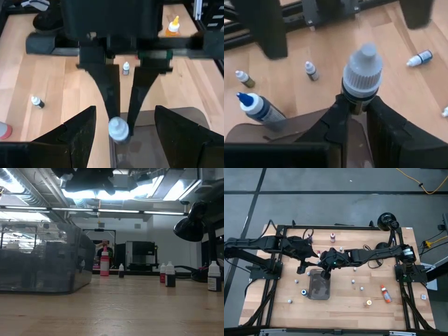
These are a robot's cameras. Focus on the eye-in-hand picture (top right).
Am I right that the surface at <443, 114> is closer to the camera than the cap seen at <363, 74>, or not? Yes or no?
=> no
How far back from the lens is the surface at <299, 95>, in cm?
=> Looks like 36.8cm.
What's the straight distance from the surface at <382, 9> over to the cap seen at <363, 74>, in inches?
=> Approximately 15.9in.
